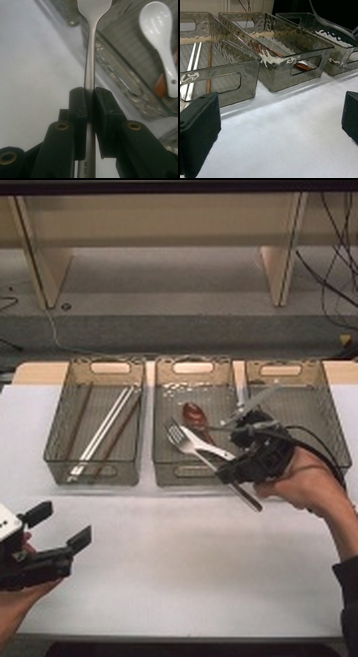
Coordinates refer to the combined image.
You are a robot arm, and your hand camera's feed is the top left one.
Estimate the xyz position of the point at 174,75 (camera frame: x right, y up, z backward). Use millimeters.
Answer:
(108, 17, -215)

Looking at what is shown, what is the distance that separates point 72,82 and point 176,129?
15.0 cm

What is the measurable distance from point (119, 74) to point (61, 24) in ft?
0.45

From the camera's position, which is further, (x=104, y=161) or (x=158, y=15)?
(x=158, y=15)

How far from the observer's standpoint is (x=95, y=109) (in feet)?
0.27

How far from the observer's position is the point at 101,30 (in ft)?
0.84

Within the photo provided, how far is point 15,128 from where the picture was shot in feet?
0.72

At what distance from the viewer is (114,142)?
70mm

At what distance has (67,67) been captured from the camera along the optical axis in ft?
0.80

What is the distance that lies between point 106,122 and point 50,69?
193 mm

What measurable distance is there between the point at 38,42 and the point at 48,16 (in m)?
0.05

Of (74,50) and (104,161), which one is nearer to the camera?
(104,161)

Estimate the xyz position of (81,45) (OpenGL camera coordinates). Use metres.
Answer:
(-0.013, 0.068, -0.251)

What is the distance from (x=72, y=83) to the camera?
0.23 metres

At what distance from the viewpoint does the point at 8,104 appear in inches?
9.07

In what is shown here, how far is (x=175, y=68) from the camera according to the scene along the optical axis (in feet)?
0.71

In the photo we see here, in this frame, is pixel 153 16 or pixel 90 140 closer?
pixel 90 140
